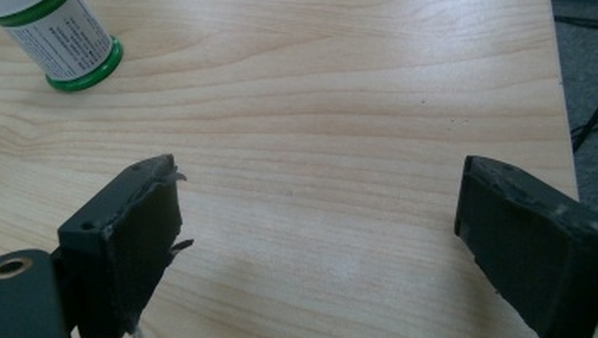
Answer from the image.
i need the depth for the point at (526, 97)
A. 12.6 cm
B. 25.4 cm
A.

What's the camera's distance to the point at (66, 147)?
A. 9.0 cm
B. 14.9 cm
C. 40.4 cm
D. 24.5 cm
B.

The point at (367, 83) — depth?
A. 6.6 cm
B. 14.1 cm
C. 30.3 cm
B.

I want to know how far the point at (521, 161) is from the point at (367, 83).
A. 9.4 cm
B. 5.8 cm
B.

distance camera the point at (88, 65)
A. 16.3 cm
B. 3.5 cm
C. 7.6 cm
A.

